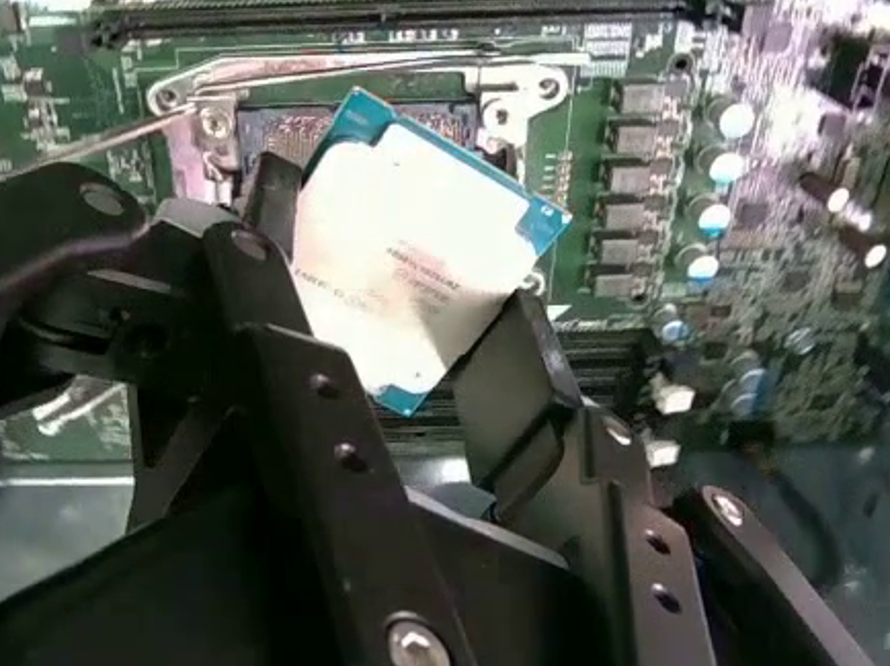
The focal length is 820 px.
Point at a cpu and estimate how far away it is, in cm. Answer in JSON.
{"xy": [421, 265], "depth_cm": 14.4}
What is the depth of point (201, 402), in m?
0.10
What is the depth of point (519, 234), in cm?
14.2
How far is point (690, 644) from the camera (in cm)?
7.9
